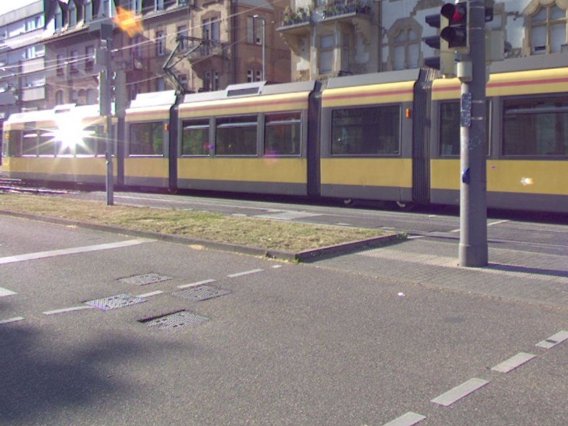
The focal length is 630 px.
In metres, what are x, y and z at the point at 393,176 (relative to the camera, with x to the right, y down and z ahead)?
(2.57, -0.83, 14.49)

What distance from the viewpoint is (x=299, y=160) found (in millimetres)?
16781

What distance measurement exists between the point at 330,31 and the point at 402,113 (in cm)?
1751

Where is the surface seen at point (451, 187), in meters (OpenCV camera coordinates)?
(3.65, -0.53, 13.44)

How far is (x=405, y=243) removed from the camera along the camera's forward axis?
9525 millimetres

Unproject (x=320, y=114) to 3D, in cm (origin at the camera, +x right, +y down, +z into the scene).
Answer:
(114, -294, 1926)

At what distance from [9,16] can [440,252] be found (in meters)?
70.3

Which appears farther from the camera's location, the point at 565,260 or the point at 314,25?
the point at 314,25

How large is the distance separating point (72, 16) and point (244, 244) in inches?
2160

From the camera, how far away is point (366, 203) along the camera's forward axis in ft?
50.7

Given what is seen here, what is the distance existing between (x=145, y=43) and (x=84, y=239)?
40719mm

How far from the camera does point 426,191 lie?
45.5ft

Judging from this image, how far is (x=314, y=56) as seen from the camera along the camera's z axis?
3417 centimetres

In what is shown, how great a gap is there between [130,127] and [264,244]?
15.3 meters

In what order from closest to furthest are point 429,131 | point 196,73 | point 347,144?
point 429,131 < point 347,144 < point 196,73

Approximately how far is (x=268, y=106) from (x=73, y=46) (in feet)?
151

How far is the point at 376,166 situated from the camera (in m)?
14.9

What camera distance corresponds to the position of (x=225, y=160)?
19150 millimetres

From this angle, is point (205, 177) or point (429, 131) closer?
point (429, 131)

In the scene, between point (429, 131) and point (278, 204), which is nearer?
point (429, 131)

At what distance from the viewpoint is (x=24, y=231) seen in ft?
42.1

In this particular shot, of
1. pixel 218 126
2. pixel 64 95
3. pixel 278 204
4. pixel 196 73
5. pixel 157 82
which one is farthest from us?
pixel 64 95

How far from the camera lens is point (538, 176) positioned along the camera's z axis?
468 inches
